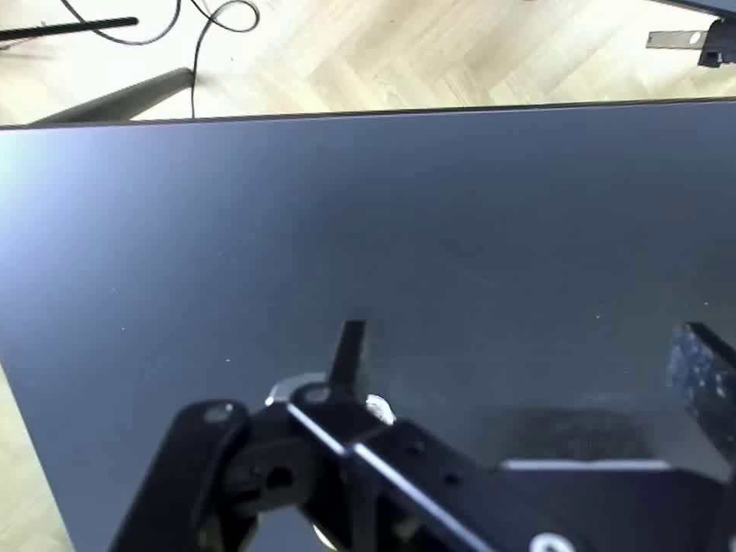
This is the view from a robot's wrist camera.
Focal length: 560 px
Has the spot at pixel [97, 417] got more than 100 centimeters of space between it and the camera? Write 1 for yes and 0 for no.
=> 0
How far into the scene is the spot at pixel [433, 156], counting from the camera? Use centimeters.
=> 48.9 centimeters
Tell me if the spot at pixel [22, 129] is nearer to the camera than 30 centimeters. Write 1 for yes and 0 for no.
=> 0
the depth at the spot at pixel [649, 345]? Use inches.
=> 23.2 inches
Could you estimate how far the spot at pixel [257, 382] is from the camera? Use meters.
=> 0.575 meters
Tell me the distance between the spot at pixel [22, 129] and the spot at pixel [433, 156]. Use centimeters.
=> 32.4 centimeters
